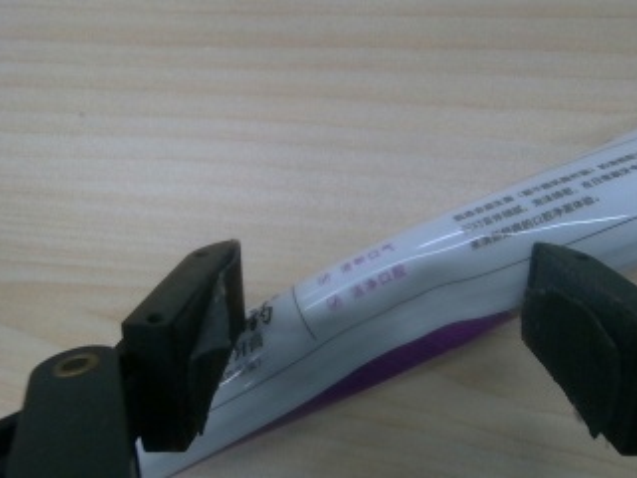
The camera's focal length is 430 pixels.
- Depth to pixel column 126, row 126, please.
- 0.159 metres
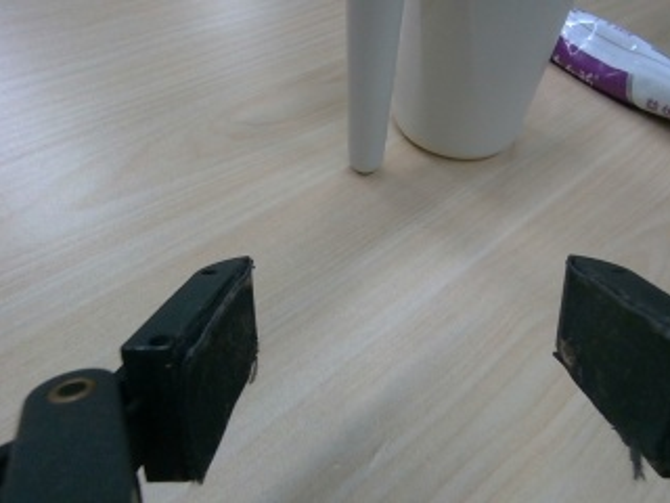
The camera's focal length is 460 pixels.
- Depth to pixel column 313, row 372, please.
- 0.161 metres
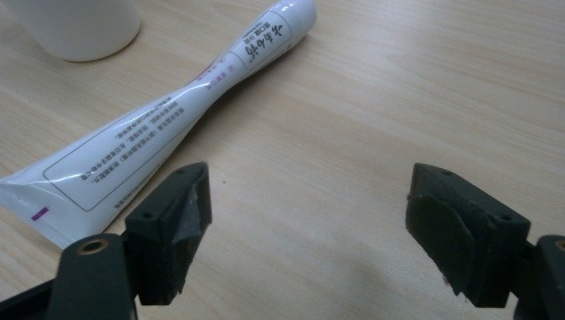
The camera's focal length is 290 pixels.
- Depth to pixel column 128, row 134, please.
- 0.133 metres
